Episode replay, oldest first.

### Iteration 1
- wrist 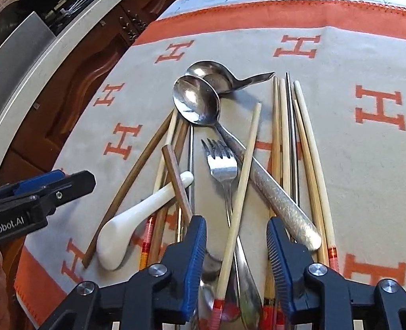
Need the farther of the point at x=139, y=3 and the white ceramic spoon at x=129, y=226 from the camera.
From the camera's viewpoint, the farther of the point at x=139, y=3 and the white ceramic spoon at x=129, y=226 is the point at x=139, y=3.
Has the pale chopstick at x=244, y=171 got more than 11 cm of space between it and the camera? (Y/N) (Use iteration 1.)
Y.

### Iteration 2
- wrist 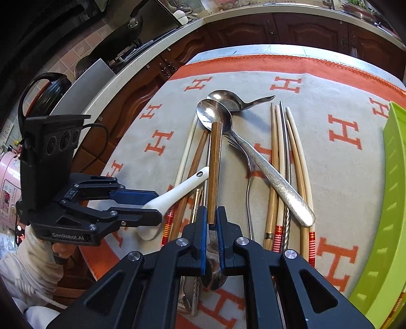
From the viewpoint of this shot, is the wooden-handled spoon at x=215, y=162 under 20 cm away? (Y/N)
Y.
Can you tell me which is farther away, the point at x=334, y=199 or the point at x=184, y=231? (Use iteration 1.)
Ranking the point at x=334, y=199 and the point at x=184, y=231 by depth, the farther comes out as the point at x=184, y=231.

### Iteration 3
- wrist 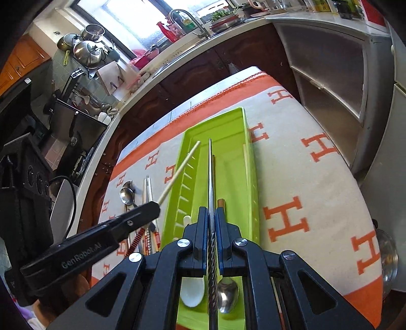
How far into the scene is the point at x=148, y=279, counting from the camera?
The distance from the camera to the point at x=148, y=279 is 6.0 cm.
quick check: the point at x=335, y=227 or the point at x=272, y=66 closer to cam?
Between the point at x=335, y=227 and the point at x=272, y=66, the one more in the foreground is the point at x=335, y=227.
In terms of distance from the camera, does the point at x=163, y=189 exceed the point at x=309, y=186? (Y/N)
Y.
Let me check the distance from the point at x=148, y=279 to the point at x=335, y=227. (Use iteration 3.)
A string stretched from the point at x=148, y=279 to the point at x=335, y=227 would measure 17.4 cm.

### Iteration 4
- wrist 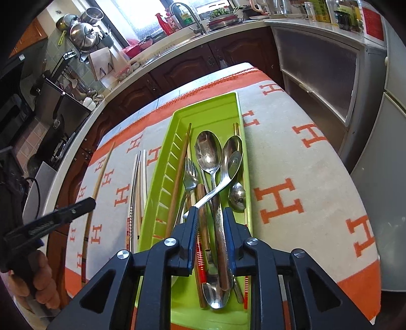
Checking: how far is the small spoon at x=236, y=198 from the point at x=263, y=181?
The estimated distance from the point at x=263, y=181 to the small spoon at x=236, y=198 is 4.0 cm.
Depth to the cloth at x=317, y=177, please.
The camera's distance to the cloth at x=317, y=177 comes out to 15.0 cm.
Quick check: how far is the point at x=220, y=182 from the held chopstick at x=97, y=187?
The straight-line distance between the point at x=220, y=182 and the held chopstick at x=97, y=187 is 36.3 cm.
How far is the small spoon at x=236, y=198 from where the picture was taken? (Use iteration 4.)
From where the picture was taken, the small spoon at x=236, y=198 is about 16.9 cm away.
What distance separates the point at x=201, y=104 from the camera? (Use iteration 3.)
The distance between the lens and the point at x=201, y=104 is 41.1 cm.
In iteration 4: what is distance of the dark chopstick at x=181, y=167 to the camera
The photo places the dark chopstick at x=181, y=167 at a depth of 23.4 cm.
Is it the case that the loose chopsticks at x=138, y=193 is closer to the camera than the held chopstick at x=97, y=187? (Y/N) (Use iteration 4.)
Y.
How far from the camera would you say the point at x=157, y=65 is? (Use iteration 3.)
The photo places the point at x=157, y=65 at a depth of 107.2 cm.
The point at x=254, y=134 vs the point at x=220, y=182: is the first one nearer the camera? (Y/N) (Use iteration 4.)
N.
